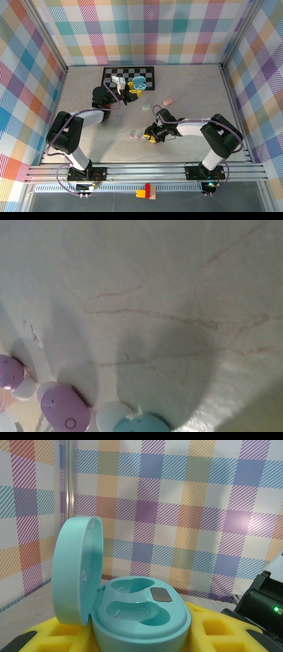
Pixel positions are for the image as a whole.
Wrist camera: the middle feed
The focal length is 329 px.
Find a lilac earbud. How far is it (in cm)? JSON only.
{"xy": [65, 408], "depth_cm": 12.3}
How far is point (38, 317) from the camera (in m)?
0.112
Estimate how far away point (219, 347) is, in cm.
6.3
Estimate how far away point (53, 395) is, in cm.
12.5
